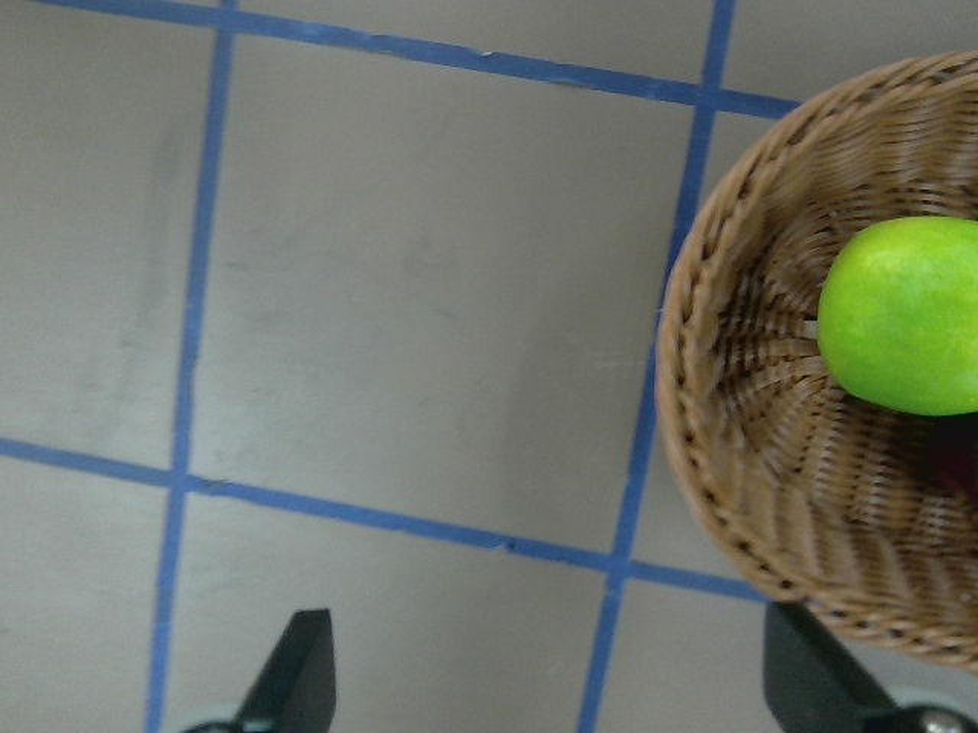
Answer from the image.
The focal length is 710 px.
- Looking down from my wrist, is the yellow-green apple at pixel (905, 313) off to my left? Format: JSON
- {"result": false}
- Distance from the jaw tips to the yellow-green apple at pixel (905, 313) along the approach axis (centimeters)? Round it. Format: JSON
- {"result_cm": 13}
